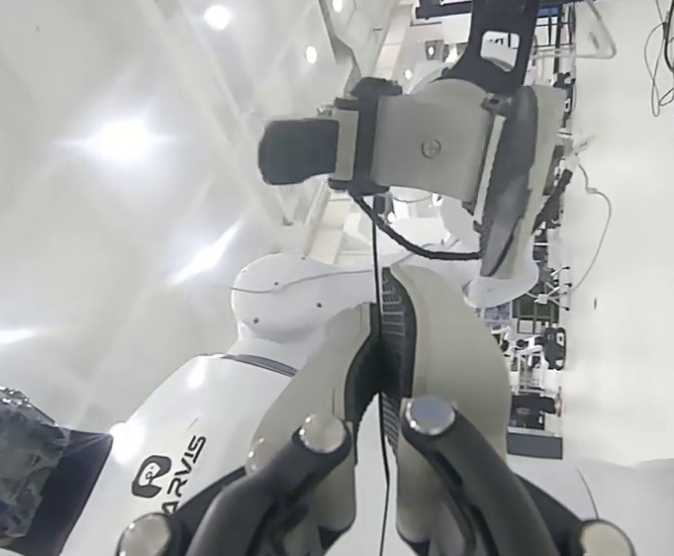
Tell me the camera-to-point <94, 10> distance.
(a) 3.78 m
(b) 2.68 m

a

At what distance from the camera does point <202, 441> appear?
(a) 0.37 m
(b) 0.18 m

a

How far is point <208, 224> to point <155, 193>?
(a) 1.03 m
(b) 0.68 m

b

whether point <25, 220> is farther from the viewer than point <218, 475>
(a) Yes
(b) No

a

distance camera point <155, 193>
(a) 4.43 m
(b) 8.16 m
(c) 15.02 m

a

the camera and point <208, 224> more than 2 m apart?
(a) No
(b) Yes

b

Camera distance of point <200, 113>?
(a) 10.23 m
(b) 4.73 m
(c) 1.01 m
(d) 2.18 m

b

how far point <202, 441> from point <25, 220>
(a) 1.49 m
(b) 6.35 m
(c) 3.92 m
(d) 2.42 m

c

